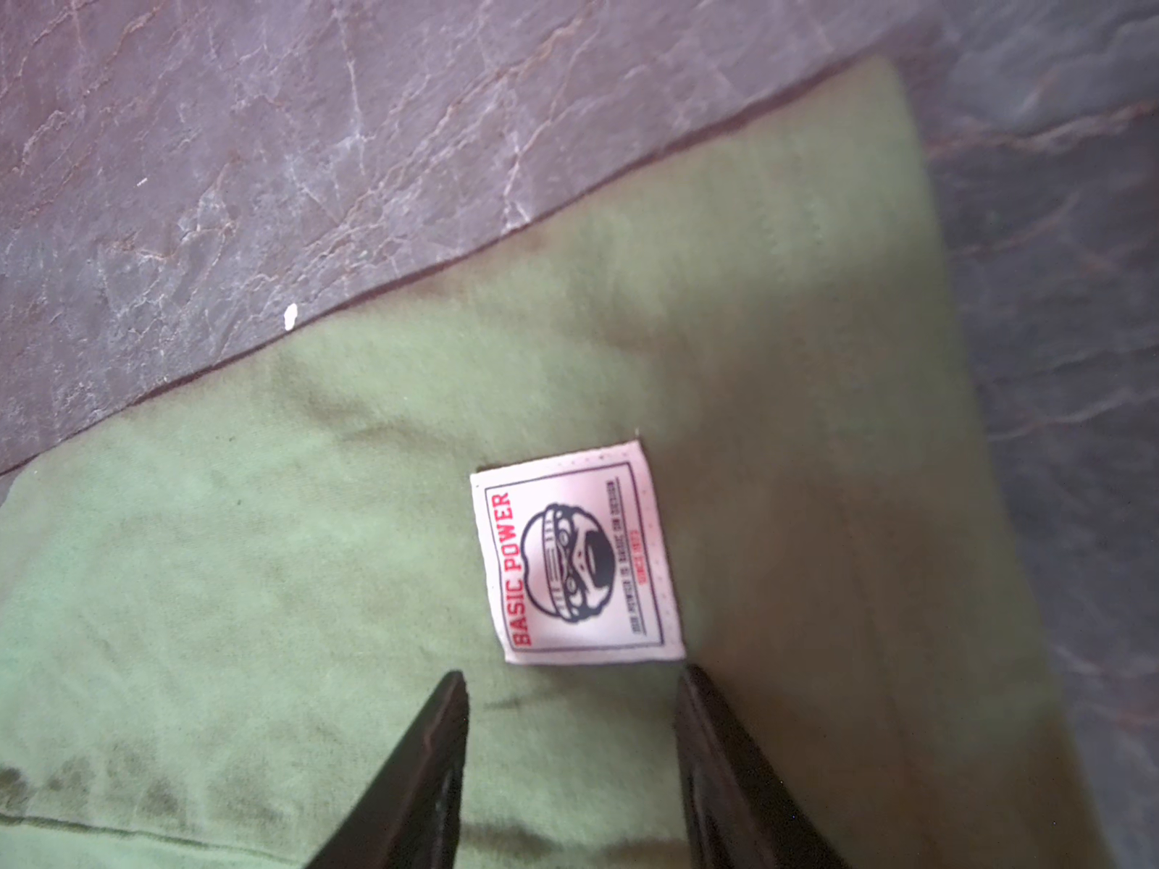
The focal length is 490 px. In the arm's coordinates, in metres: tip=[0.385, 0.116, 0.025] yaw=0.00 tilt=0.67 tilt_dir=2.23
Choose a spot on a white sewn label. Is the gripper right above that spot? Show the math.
White sewn label: at (575, 552)
Going straight down, the gripper lands at: (587, 673)
Gap right in the image ≈ -0.003 m
Gap up in the image ≈ 0.024 m
Image right, in the arm's axes = (cos(yaw), sin(yaw)) = (cos(0.00), sin(0.00)) = (1.000, 0.000)
Image up, in the arm's axes = (-sin(yaw), cos(yaw)) = (0.000, 1.000)
Move = gap right × image right + gap up × image up = -0.003 × (1.000, 0.000) + 0.024 × (0.000, 1.000) = (-0.003, 0.024) m
Goal = tip + move = (0.385, 0.116) + (-0.003, 0.024) = (0.382, 0.140) m
Length of the move = √((-0.003)² + 0.024²) = 0.024 m
Lined up (within 0.02 m)? 0.024 ≥ 0.02, so no
